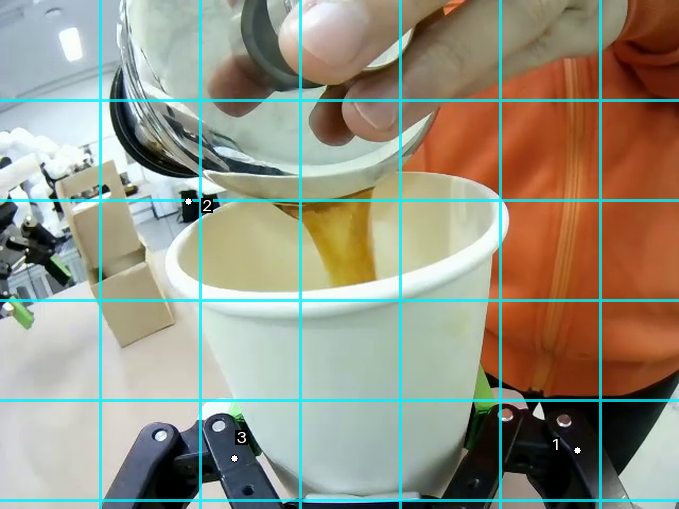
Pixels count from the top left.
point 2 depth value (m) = 4.981
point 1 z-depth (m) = 0.073
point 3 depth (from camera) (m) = 0.083
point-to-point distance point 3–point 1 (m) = 0.084
